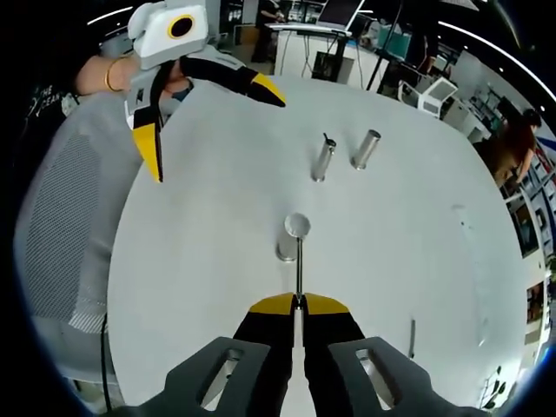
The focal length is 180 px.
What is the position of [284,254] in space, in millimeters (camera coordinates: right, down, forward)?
(-5, 41, 172)

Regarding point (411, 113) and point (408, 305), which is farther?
point (411, 113)

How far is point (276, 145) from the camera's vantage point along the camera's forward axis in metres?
0.263

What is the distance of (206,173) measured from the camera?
0.223 metres

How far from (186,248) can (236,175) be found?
0.110 m

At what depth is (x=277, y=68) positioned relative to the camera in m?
1.462

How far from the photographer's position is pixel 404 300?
16.9cm

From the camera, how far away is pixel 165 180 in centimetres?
21.0

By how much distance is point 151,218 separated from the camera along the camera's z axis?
181 mm

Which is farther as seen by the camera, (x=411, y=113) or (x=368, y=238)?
(x=411, y=113)

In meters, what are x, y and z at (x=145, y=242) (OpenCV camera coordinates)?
(-0.170, 0.037, 0.165)

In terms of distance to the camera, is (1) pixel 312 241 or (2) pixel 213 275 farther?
(1) pixel 312 241

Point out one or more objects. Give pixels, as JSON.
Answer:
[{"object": "cotter pin", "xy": [300, 270]}]

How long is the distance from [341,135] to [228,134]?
0.195 meters

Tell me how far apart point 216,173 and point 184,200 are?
0.182ft

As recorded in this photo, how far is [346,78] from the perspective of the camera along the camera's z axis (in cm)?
159.7

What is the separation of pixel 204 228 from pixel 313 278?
0.127m

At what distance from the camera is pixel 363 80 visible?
4.992 feet
